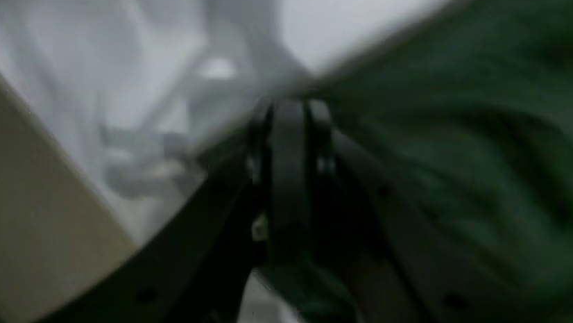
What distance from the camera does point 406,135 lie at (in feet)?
0.546

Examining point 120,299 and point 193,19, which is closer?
point 120,299

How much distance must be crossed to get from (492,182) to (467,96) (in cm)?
4.0

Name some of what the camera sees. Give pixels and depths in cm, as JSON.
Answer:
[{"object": "green t-shirt", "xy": [533, 176], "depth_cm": 16.1}]

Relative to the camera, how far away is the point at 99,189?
249mm

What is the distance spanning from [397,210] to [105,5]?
8.00 inches

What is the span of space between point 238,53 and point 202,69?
0.023 m

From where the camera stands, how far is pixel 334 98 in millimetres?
178

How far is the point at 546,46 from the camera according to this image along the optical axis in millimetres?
149

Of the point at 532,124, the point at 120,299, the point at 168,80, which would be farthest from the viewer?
the point at 168,80

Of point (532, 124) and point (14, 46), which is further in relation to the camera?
point (14, 46)

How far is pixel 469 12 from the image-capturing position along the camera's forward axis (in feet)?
0.523

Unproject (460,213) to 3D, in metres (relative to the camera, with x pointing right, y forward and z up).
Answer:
(0.078, 0.168, -0.023)

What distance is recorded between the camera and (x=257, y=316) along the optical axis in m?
0.255

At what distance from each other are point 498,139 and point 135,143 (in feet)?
0.641

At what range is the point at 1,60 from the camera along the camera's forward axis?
0.775 feet

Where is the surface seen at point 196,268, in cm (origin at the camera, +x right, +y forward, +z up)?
(-1.5, 6.3, -1.8)

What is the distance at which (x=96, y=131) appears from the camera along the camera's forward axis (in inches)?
9.31
